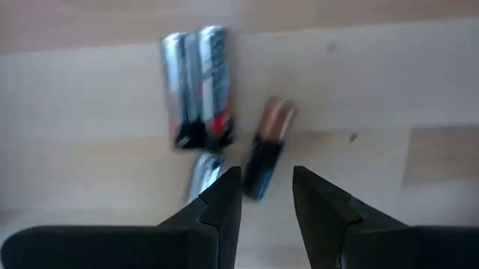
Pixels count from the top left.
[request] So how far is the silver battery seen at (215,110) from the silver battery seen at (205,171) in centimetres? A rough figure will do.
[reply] 3
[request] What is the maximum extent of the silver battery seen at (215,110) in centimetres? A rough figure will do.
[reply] 5
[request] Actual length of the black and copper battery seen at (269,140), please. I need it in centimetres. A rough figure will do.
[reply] 5
